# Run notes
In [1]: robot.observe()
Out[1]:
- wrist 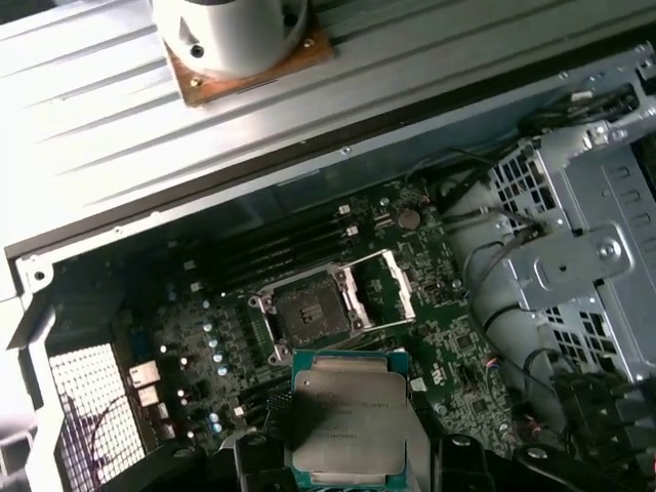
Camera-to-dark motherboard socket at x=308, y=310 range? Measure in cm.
Around 37.1 centimetres
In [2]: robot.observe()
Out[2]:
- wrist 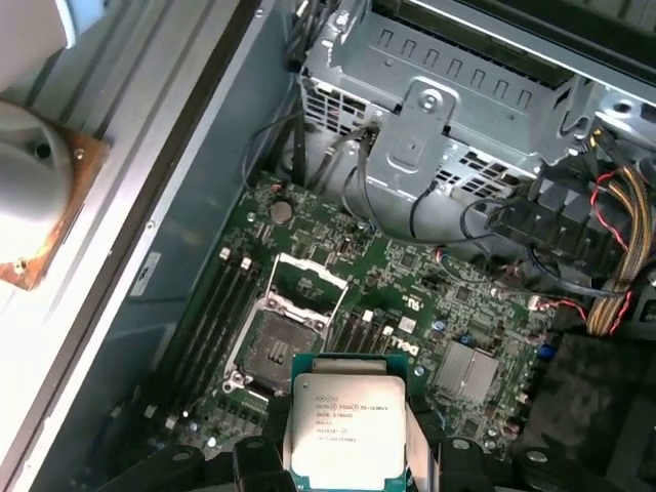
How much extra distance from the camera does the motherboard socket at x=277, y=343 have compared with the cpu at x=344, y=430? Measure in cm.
Around 21.0 centimetres
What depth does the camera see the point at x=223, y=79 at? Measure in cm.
Around 22.9 centimetres
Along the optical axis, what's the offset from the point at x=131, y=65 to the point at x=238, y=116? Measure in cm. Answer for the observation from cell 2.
Around -12.8 centimetres
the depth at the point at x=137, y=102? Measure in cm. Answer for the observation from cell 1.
Around 41.6 centimetres
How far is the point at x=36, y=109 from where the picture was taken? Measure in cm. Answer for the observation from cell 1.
Around 41.7 centimetres
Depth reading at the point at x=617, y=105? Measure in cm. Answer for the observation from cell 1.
Around 27.0 centimetres
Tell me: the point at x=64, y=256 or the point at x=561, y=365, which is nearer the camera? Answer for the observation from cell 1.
The point at x=64, y=256
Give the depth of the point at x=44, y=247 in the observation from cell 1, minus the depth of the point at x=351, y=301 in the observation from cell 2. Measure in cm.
-13.8 centimetres
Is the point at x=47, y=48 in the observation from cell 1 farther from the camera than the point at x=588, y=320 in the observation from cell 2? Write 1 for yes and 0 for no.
1
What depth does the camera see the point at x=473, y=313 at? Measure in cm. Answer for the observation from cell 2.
Around 36.7 centimetres
